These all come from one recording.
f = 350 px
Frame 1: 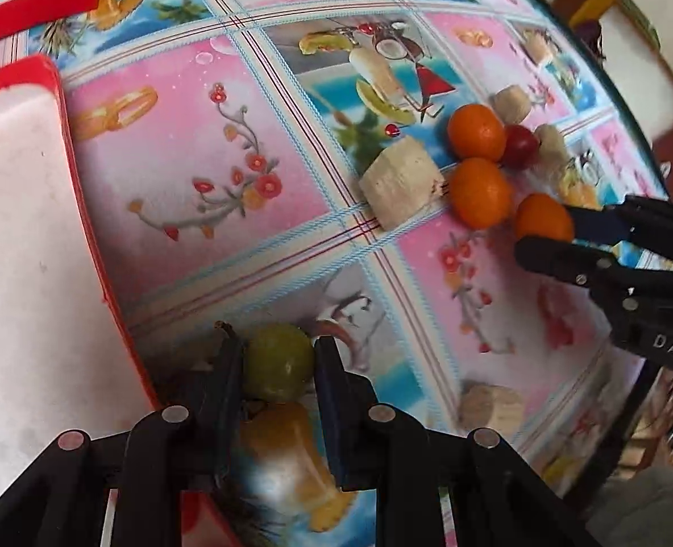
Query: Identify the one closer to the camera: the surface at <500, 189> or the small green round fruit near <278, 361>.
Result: small green round fruit near <278, 361>
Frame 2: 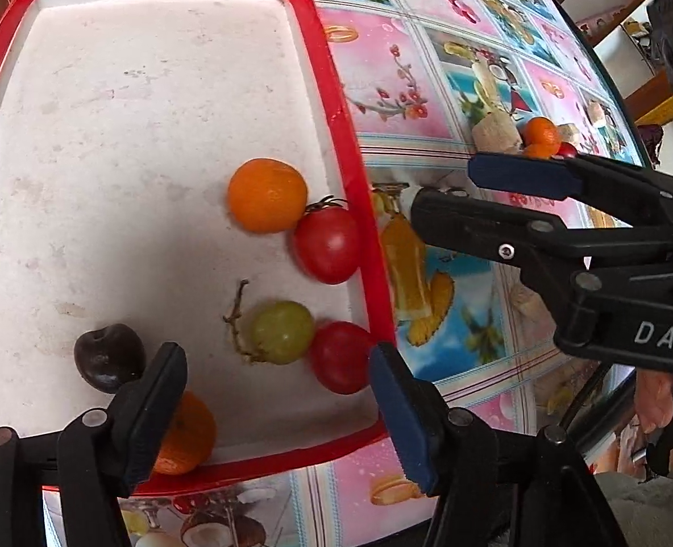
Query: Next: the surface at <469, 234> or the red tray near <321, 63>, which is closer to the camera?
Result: surface at <469, 234>
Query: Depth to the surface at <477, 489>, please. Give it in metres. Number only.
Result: 0.056
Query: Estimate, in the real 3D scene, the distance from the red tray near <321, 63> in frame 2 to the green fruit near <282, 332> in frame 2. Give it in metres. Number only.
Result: 0.153
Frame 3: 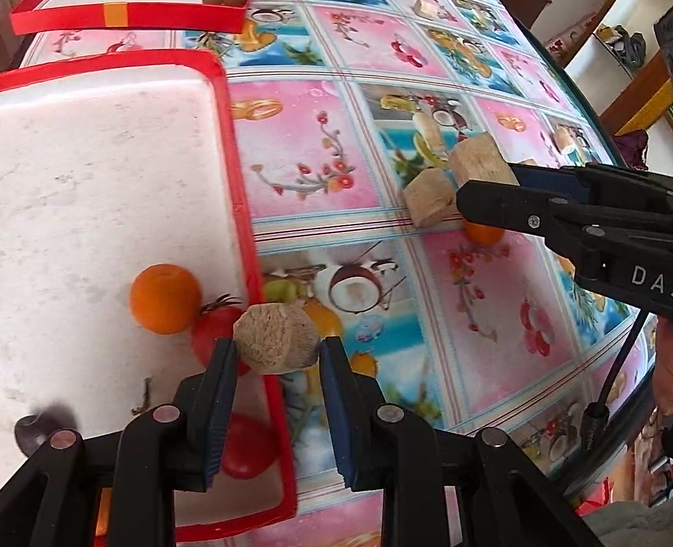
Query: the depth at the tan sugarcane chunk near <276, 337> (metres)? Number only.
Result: 0.113
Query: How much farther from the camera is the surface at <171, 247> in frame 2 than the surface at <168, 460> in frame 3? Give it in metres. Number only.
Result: 0.083
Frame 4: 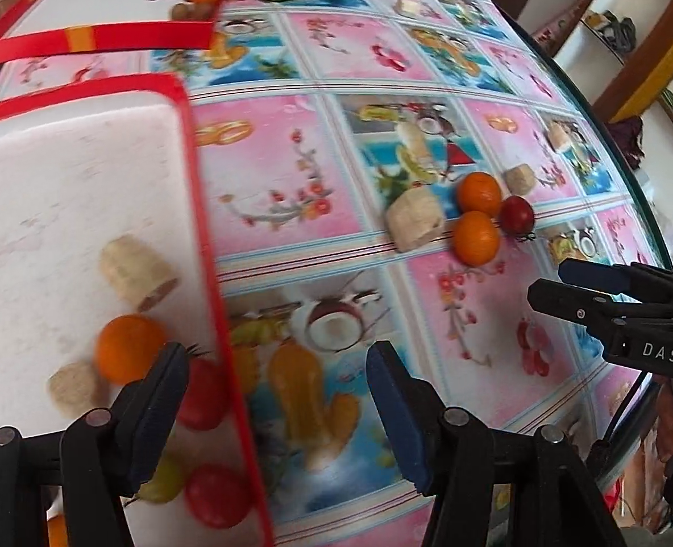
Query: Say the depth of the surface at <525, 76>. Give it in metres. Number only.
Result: 0.406
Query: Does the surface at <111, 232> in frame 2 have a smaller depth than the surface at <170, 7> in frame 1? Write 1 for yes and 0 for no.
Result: 1
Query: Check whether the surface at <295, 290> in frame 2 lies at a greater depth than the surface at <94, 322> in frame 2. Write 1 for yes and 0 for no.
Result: 1
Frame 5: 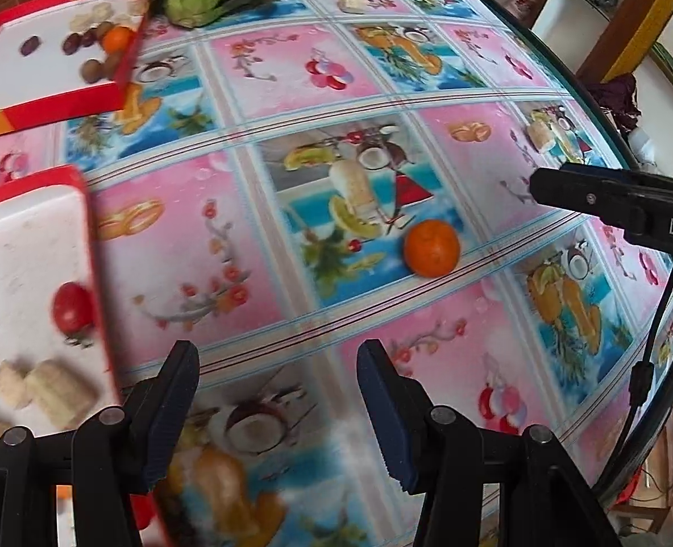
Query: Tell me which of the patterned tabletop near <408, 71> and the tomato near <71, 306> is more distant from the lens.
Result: patterned tabletop
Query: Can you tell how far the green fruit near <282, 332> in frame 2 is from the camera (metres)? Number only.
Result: 0.136
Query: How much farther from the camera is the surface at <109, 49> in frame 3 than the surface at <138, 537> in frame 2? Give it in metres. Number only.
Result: 0.104
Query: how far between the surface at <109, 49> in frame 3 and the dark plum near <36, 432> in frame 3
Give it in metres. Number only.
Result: 0.311
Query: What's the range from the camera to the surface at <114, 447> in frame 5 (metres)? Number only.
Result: 0.060
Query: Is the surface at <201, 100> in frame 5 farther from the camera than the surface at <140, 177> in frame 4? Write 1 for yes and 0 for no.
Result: 1
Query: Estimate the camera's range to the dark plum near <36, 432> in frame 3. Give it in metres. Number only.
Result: 0.099
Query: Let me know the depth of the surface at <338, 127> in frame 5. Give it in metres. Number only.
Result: 0.251
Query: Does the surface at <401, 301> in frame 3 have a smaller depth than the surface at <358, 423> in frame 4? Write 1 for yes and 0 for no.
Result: 0
